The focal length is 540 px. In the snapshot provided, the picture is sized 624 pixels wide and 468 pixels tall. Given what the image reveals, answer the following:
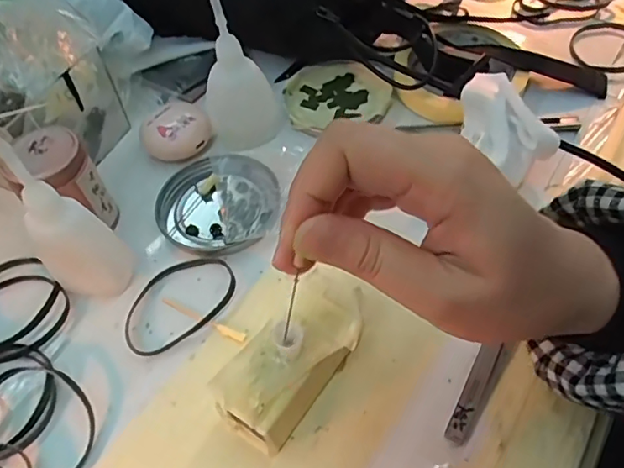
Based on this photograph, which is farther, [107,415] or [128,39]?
[128,39]

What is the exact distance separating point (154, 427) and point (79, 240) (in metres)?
0.107

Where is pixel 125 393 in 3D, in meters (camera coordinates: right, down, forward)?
(-0.098, 0.084, 0.292)

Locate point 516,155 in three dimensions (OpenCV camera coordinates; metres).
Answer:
(0.129, -0.049, 0.338)

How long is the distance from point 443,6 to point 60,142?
335mm

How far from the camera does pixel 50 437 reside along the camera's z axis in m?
0.280

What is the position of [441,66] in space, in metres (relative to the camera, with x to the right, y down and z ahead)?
(0.095, -0.123, 0.397)

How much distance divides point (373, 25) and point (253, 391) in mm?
303

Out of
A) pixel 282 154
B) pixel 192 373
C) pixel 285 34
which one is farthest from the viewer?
pixel 285 34

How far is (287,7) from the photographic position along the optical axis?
0.409m

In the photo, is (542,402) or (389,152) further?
(542,402)

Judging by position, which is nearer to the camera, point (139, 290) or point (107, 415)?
point (107, 415)

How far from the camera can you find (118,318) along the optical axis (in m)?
0.319

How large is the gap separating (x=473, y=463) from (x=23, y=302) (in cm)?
26.7

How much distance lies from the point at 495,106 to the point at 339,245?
0.698ft

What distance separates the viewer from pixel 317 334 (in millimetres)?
267

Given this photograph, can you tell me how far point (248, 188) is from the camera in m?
0.370

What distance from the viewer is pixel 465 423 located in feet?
0.864

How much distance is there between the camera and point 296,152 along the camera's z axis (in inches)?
14.69

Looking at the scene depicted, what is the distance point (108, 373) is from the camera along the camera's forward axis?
30.0cm

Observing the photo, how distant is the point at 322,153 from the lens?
0.583ft

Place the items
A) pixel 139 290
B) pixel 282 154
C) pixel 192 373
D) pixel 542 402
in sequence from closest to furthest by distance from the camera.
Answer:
pixel 542 402 → pixel 192 373 → pixel 139 290 → pixel 282 154

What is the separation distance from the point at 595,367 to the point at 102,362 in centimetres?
24.8
